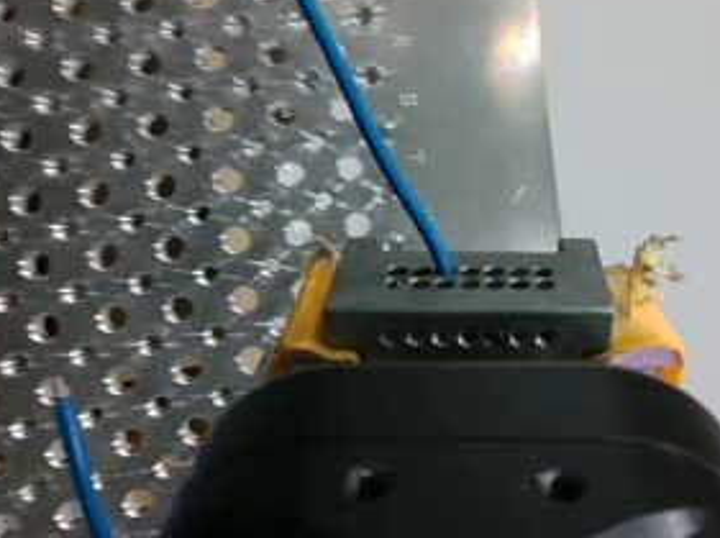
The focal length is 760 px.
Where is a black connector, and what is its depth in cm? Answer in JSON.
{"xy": [465, 290], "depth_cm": 11.7}
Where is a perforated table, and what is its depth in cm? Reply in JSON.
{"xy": [83, 154], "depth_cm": 24.5}
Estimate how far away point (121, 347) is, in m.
0.248
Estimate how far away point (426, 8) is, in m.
0.268
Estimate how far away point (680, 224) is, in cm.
28.7
